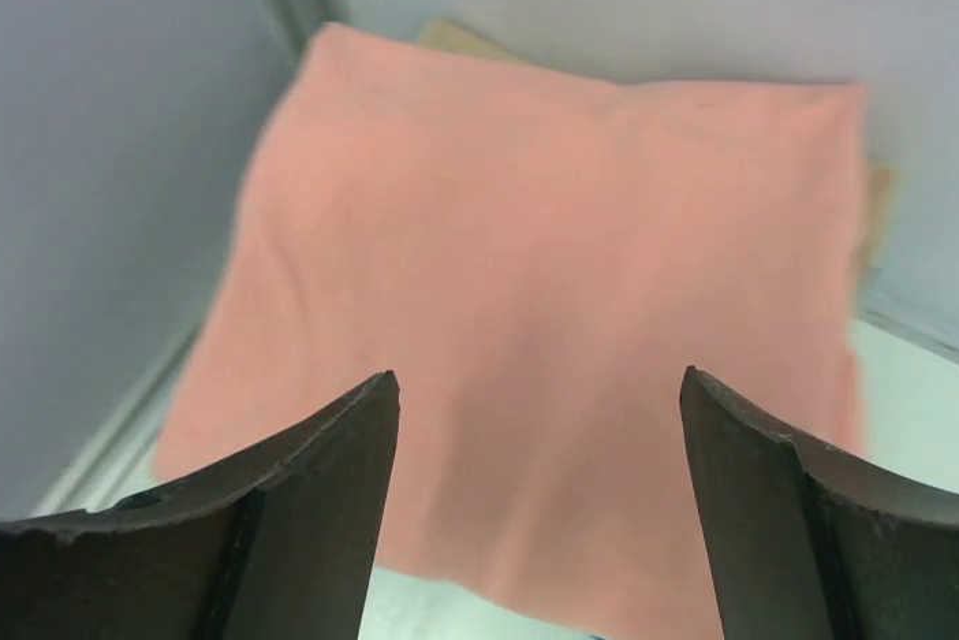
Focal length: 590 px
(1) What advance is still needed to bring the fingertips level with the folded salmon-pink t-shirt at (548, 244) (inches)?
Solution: roughly 4.2in
